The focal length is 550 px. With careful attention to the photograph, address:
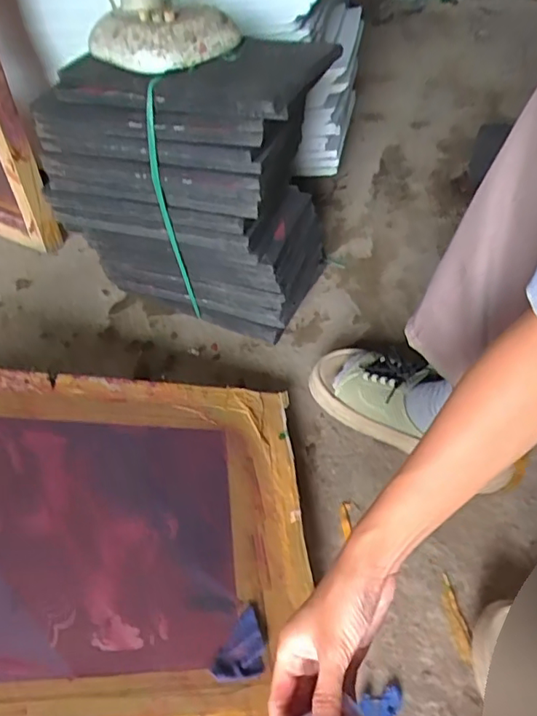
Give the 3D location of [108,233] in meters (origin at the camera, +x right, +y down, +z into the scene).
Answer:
(-0.212, -0.164, 0.731)

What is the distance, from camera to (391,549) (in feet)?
1.222

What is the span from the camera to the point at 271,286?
2.284ft

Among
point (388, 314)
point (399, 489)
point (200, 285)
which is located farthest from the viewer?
point (388, 314)

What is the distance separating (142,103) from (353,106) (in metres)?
0.679

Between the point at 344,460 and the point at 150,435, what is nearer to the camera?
the point at 150,435

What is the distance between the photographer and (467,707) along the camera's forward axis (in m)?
0.477

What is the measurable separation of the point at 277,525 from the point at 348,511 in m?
0.090

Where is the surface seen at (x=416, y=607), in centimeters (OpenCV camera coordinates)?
(14.3, 24.1, 53.3)

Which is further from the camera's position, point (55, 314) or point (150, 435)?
point (55, 314)

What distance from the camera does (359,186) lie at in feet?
3.482

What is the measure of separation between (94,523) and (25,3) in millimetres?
836

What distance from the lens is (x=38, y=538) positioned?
48.5 centimetres

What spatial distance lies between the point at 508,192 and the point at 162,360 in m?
0.486

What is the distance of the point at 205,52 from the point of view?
24.48 inches

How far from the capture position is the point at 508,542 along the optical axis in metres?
0.562

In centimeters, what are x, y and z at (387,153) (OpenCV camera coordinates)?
(24.1, -41.5, 112.0)

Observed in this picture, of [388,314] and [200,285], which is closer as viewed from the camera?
[200,285]

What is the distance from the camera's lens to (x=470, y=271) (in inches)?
19.11

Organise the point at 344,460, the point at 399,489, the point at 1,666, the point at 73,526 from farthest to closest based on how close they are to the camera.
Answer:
the point at 344,460, the point at 73,526, the point at 1,666, the point at 399,489

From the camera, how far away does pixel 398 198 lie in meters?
1.003

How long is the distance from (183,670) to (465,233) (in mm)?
434

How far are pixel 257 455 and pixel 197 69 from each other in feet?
1.430
